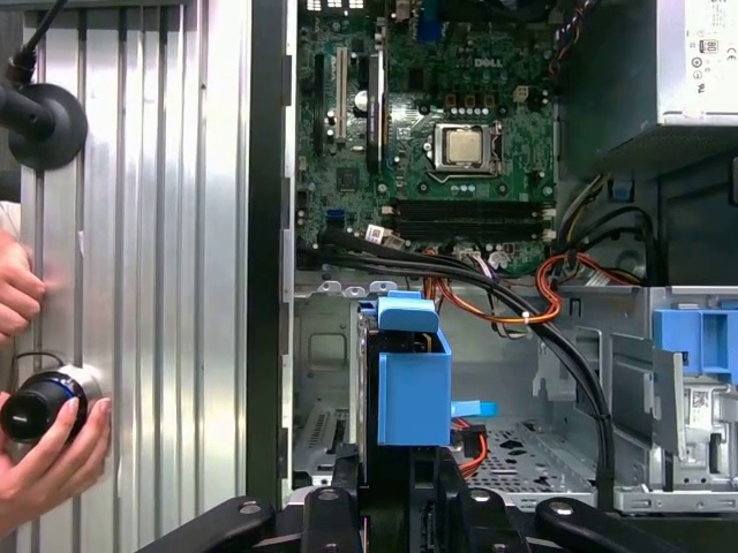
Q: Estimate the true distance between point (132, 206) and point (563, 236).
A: Around 41.3 cm.
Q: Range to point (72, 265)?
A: Around 44.2 cm.
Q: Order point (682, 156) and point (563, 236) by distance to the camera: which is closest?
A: Point (682, 156).
